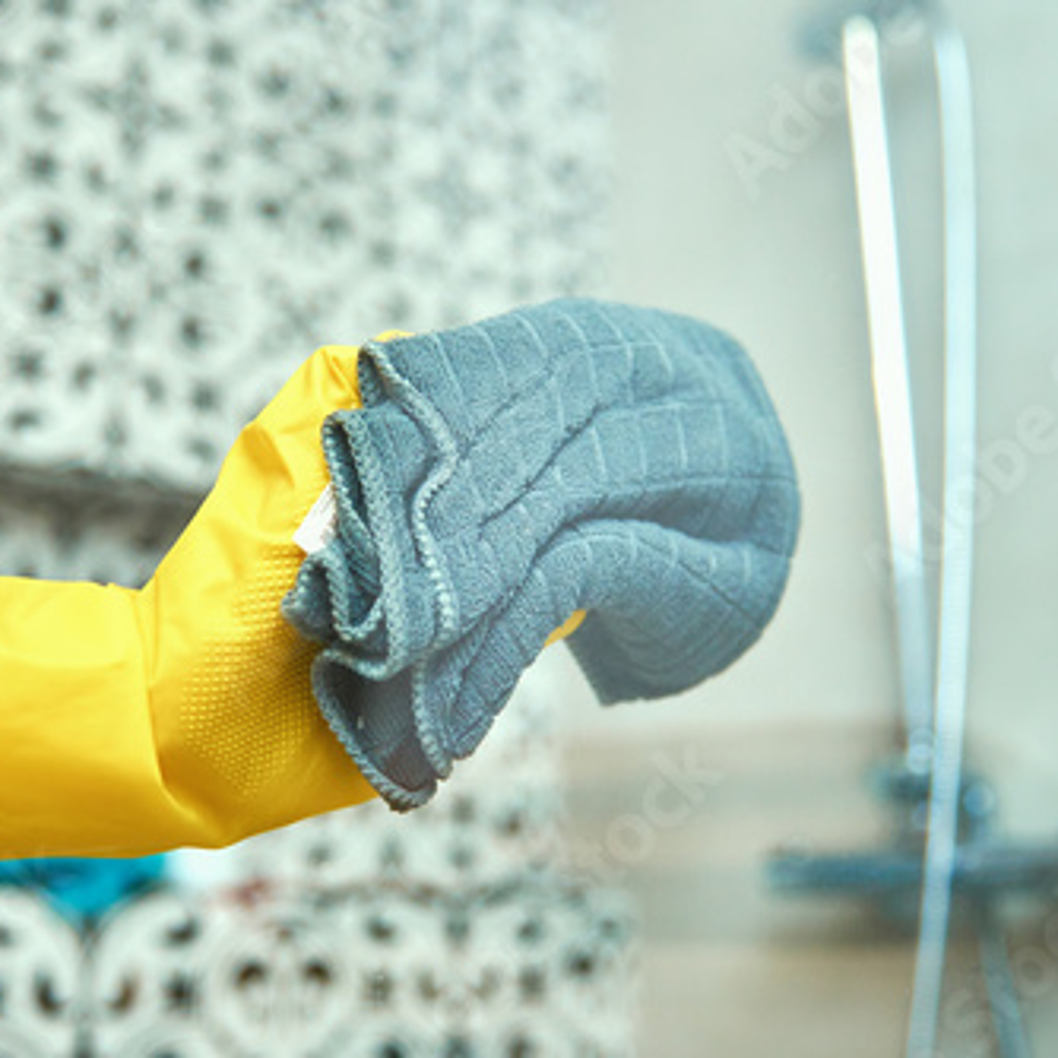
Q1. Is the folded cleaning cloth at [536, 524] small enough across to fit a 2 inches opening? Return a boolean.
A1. False

